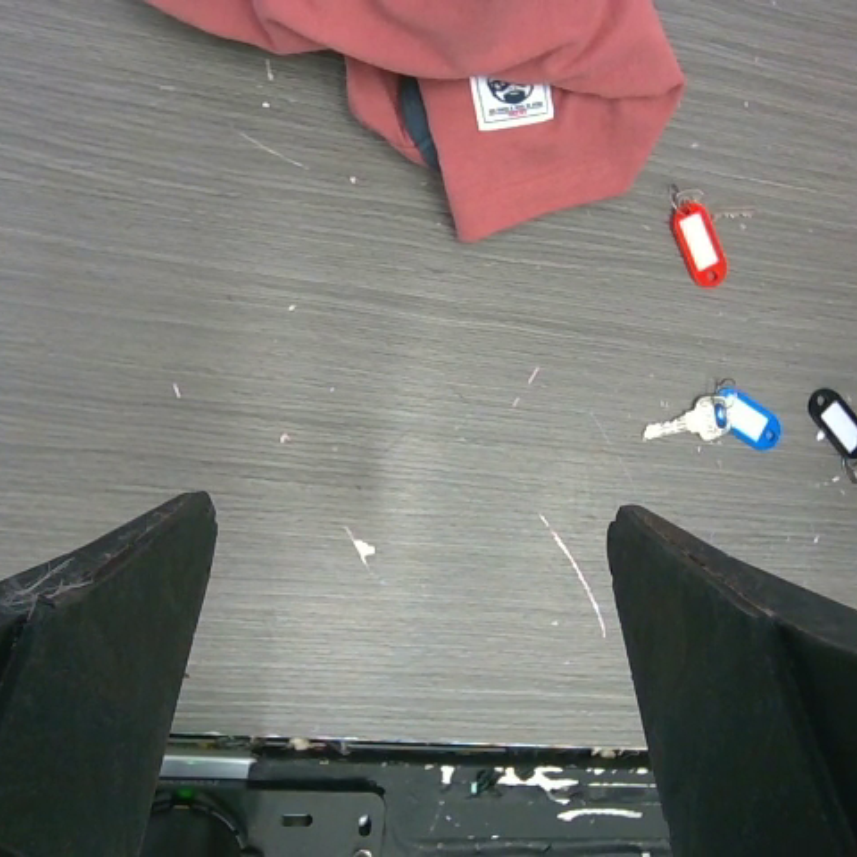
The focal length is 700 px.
### Is the red-tagged key at <691, 222> located at a straight-line distance greater than 5 inches from the gripper's fingertips?
[A] Yes [B] No
A

### Determine whether a 10 inches forward translation of the gripper leaves the fingertips short of the point level with the blue-tagged key at <750, 420>.
[A] Yes [B] No
B

### Which side of the blue-tagged key at <750, 420> are the jaws on in the picture, left or right?
[A] left [B] right
A

### To reach the red-tagged key at <691, 222>, which vertical direction in the picture must the blue-tagged key at <750, 420> travel?
[A] down [B] up
B

